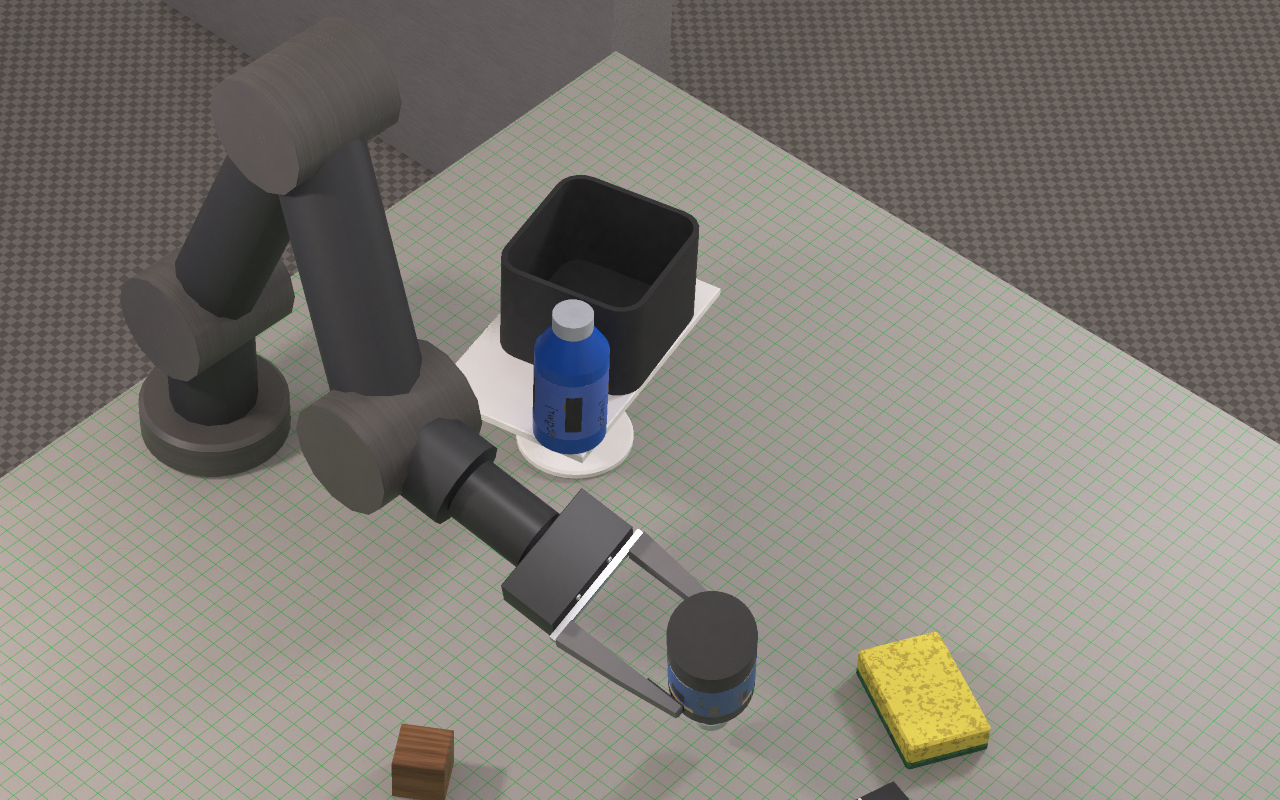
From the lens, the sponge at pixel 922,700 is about 261 centimetres away.
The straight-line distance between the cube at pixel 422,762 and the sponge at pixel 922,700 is 36 centimetres.
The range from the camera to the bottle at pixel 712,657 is 237 centimetres.
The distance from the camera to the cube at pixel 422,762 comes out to 253 centimetres.
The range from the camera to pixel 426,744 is 254 centimetres.
